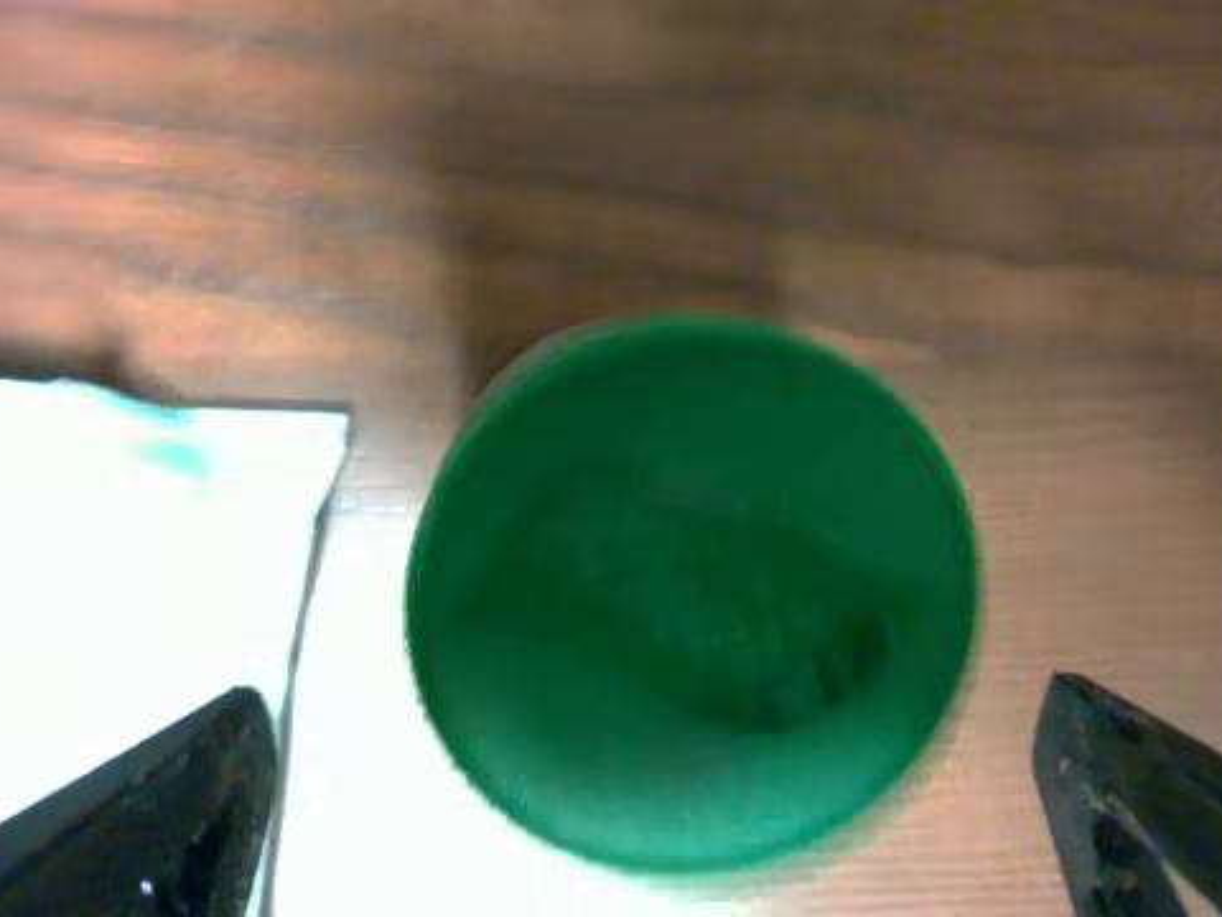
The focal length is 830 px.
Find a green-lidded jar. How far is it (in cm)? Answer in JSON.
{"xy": [691, 584], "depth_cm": 9.2}
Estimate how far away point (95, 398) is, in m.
0.153
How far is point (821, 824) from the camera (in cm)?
9.7
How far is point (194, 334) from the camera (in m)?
0.163
